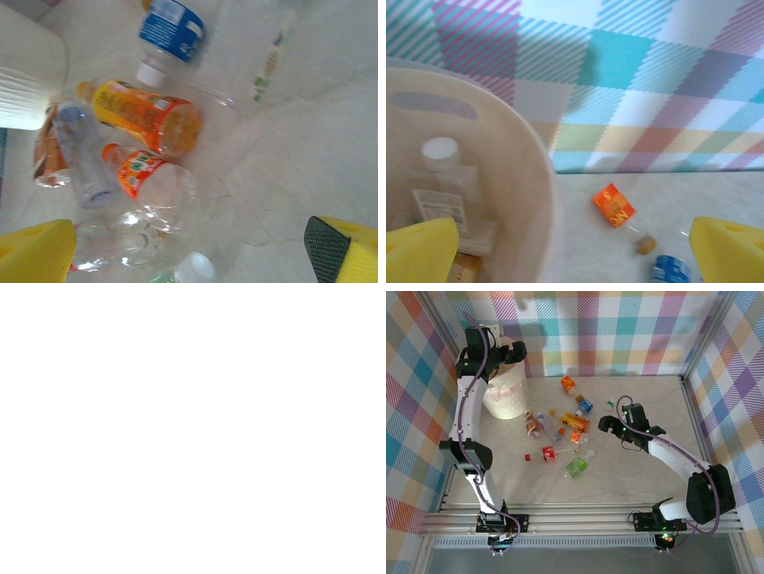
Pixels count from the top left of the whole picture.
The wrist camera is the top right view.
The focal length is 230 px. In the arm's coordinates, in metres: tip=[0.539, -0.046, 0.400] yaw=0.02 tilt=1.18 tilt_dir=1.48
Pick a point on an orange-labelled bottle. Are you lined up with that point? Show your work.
Orange-labelled bottle: pixel (614, 205)
Spot straight below the gripper: (543, 269)
Error right in the image ≈ 0.170 m
Error up in the image ≈ 0.171 m
Image right, in the arm's axes = (cos(yaw), sin(yaw)) = (cos(0.02), sin(0.02)) = (1.000, 0.020)
Image up, in the arm's axes = (-sin(yaw), cos(yaw)) = (-0.020, 1.000)
Move = error right * image right + error up * image up = 0.170 * (1.000, 0.020) + 0.171 * (-0.020, 1.000) = (0.167, 0.174) m
Goal = tip + move = (0.539, -0.046) + (0.167, 0.174) = (0.706, 0.128) m
Distance to move = sqrt(0.167^2 + 0.174^2) = 0.241 m
Lined up (within 0.02 m)? 0.241 >= 0.02, so no
